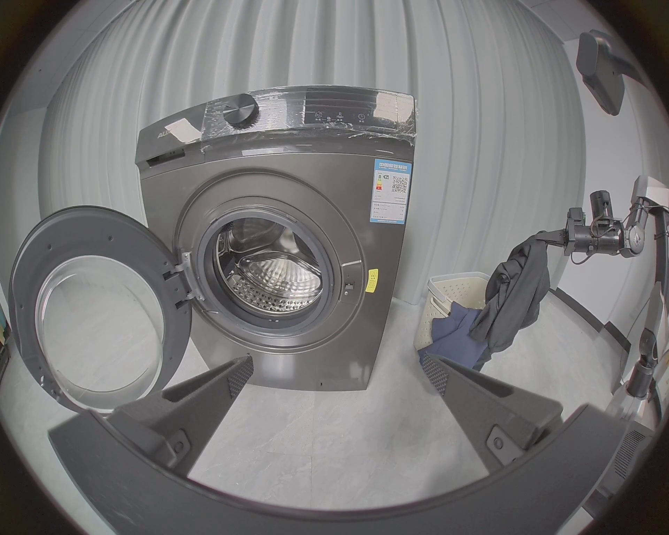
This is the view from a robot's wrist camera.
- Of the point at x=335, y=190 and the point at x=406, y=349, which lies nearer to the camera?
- The point at x=335, y=190.
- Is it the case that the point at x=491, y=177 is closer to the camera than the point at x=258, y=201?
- No.
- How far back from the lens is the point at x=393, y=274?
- 36.5 cm.
